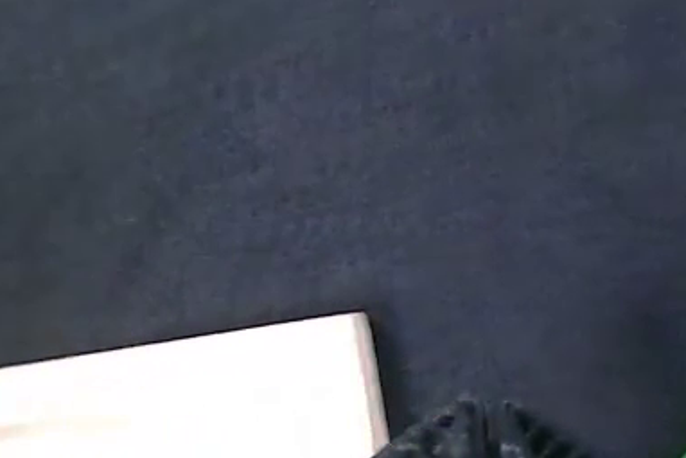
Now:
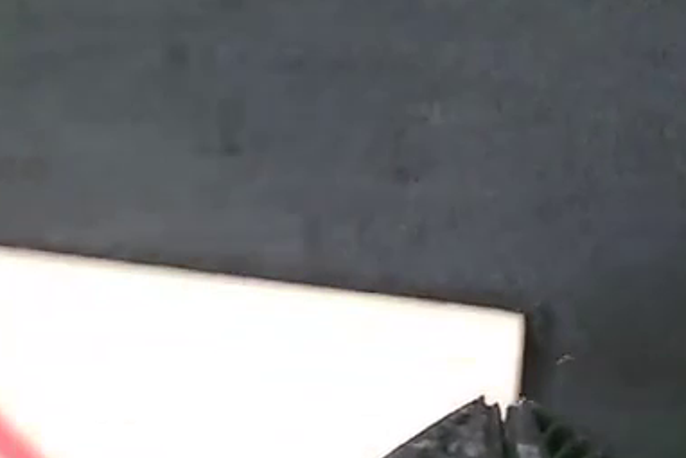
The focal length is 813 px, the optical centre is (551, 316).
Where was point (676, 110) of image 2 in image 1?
[512, 238]
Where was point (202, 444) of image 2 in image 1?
out of view
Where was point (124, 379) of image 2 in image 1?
out of view
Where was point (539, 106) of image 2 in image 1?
[403, 256]
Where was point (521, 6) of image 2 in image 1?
[373, 182]
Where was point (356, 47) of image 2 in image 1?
[251, 239]
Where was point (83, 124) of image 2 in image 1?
[49, 340]
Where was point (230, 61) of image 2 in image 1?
[156, 269]
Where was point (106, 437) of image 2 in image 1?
out of view
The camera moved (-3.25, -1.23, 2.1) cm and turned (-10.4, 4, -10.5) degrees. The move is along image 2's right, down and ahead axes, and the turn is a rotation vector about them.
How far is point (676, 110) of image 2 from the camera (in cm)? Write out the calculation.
Match in image 1: (512, 238)
Lens distortion: small
Without the rotation = (512, 238) rotated by (10.4, -4, 10.5) degrees = (482, 73)
Disparity in x = 482 − 676 = -194 px
Pixels from centre = 482 − 551 = -69 px
Depth = (focal length × move right − pixels from centre × move ahead) / disparity = (813 × (-3.25) − (-69) × 2.1) / (-194) = (-2642.25 − (-144.9)) / (-194) = -2497.35 / (-194) = 12.9 cm
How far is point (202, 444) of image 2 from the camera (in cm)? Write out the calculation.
Match in image 1: out of view, so can't triangulate
Estimated depth ≈ 14.3 cm
